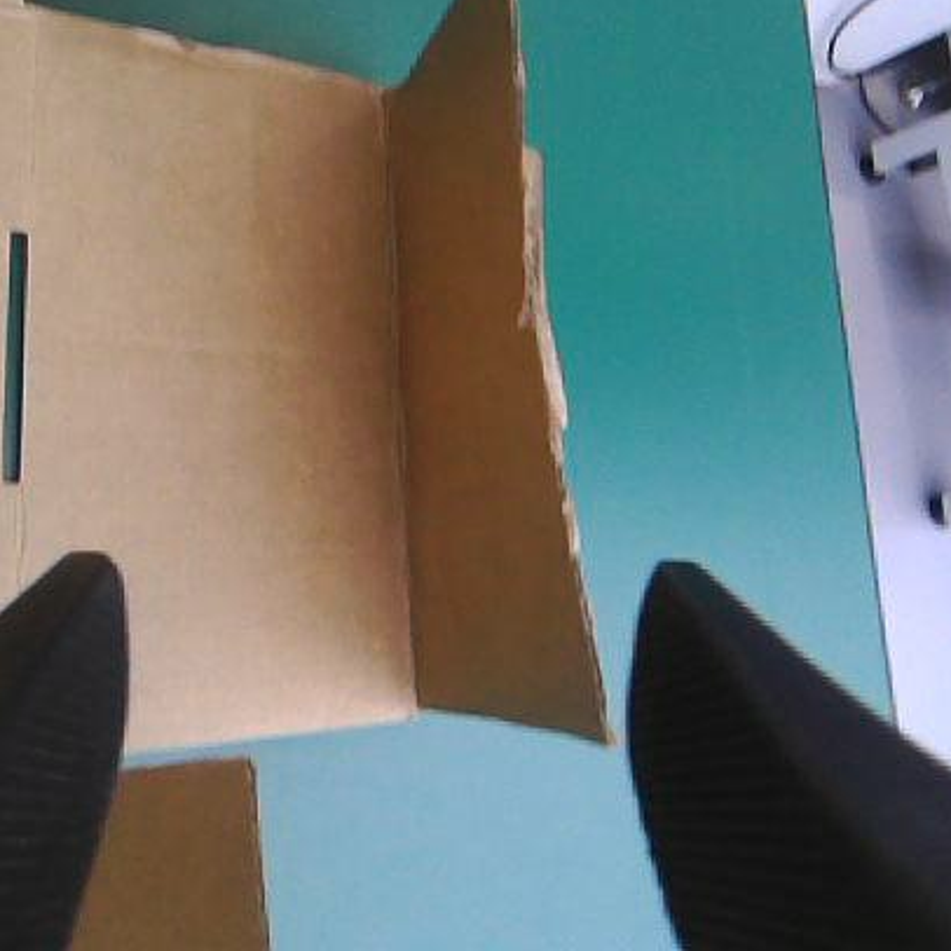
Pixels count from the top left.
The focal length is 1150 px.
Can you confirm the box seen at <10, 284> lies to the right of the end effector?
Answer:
no
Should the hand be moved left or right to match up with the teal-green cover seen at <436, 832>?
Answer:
right
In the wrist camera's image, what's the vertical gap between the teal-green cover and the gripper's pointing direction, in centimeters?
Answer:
down by 14.5
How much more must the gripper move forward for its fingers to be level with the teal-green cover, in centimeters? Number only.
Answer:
12.4
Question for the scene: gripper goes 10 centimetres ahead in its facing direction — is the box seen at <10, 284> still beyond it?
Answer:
yes
